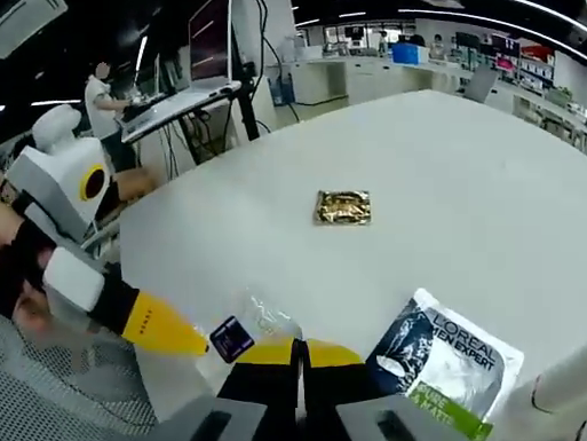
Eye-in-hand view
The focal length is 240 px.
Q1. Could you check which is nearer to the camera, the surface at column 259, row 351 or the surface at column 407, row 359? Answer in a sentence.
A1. The surface at column 259, row 351 and the surface at column 407, row 359 differ in depth, and the closer of them is the surface at column 259, row 351.

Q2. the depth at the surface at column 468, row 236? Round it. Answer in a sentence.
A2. The camera is separated from the surface at column 468, row 236 by 21 centimetres.

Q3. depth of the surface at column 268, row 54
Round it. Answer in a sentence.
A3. The distance between the lens and the surface at column 268, row 54 is 314 centimetres.

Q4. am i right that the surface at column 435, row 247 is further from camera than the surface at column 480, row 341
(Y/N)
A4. Y.

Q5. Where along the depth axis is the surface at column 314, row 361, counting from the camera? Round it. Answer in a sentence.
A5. From the lens, the surface at column 314, row 361 is about 8 centimetres away.

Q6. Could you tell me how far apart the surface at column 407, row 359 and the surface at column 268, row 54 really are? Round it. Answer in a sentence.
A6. Measured in 3D, the distance from the surface at column 407, row 359 to the surface at column 268, row 54 is 409 centimetres.

